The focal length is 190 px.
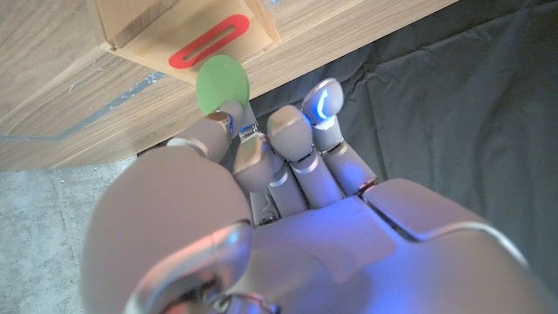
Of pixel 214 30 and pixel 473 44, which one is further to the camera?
pixel 473 44

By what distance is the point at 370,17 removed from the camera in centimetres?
34.9

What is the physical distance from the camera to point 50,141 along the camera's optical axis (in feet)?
1.311

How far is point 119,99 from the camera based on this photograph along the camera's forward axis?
33.6cm

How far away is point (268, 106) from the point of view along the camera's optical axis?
1.745 ft

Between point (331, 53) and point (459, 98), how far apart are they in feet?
0.980

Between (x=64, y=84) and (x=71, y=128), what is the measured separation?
0.531ft

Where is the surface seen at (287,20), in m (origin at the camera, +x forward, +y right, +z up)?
(0.285, 0.019, 0.191)

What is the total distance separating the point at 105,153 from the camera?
578 mm

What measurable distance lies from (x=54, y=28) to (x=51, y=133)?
0.284m

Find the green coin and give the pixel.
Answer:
(221, 84)

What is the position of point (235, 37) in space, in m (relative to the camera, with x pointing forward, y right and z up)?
(0.144, -0.029, 0.085)

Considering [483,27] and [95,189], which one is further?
[95,189]

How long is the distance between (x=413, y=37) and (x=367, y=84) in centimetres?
12.5

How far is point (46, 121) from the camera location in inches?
13.02

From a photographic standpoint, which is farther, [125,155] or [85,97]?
[125,155]

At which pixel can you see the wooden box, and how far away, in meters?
(187, 30), 0.123 meters

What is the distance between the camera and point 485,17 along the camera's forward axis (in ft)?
1.318

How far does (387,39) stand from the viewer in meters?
0.448
